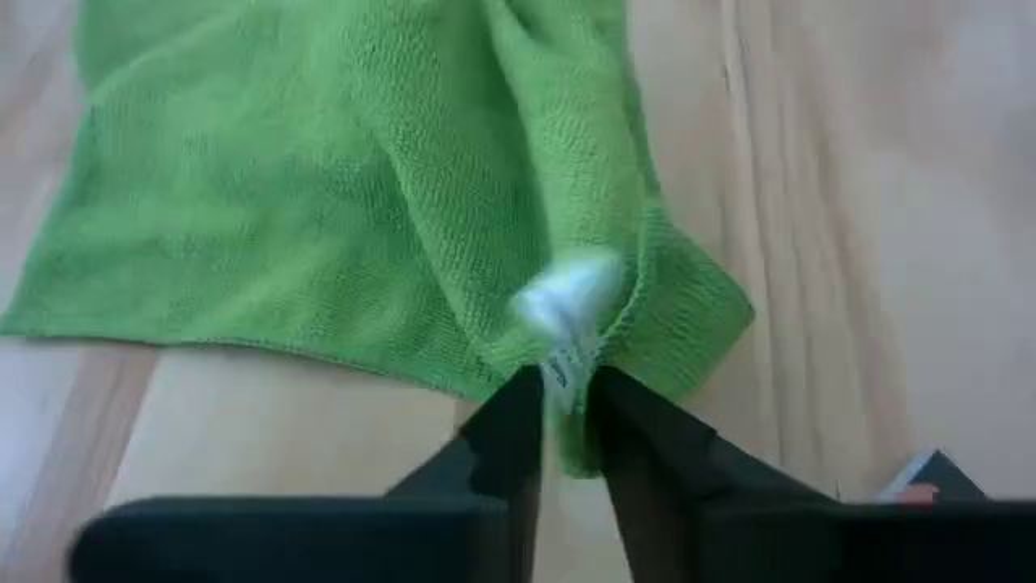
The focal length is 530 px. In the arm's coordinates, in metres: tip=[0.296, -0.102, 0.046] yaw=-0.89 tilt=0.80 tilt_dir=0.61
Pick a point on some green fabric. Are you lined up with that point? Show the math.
Green fabric: pixel (350, 156)
Spot straight below the gripper: (543, 441)
Offset right in the image ≈ -0.066 m
Offset up in the image ≈ 0.091 m
Image right, in the arm's axes = (cos(yaw), sin(yaw)) = (cos(-0.89), sin(-0.89)) = (0.629, -0.777)
Image up, in the arm's axes = (-sin(yaw), cos(yaw)) = (0.777, 0.629)
Move = offset right · image right + offset up · image up = -0.066 · (0.629, -0.777) + 0.091 · (0.777, 0.629) = (0.029, 0.109) m
New position = tip + move = (0.296, -0.102) + (0.029, 0.109) = (0.325, 0.007) m
Length of the move = √(0.029² + 0.109²) = 0.113 m
Lined up (within 0.02 m)? 0.113 ≥ 0.02, so no
